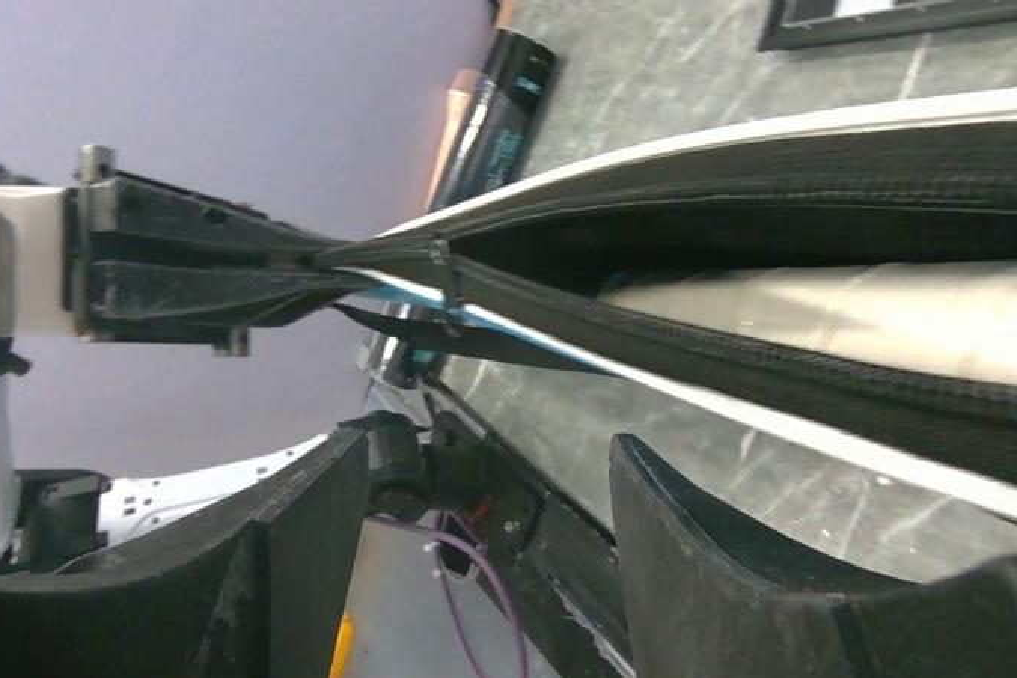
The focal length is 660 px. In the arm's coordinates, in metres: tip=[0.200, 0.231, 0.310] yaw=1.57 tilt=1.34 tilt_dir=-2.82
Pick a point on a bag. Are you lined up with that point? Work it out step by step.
Bag: pixel (826, 196)
Where the gripper would land, going straight down: (990, 508)
Error right in the image ≈ 0.081 m (as if seen from straight overhead; perspective puts the point's pixel left of the landing spot)
Error up in the image ≈ 0.026 m
Image right, in the arm's axes = (cos(yaw), sin(yaw)) = (cos(1.57), sin(1.57)) = (0.001, 1.000)
Image up, in the arm's axes = (-sin(yaw), cos(yaw)) = (-1.000, 0.001)
Move = error right · image right + error up · image up = 0.081 · (0.001, 1.000) + 0.026 · (-1.000, 0.001) = (-0.026, 0.081) m
Target = tip + move = (0.200, 0.231) + (-0.026, 0.081) = (0.174, 0.312) m
Distance to move = √((-0.026)² + 0.081²) = 0.085 m
Lined up (within 0.02 m)? 0.085 ≥ 0.02, so no
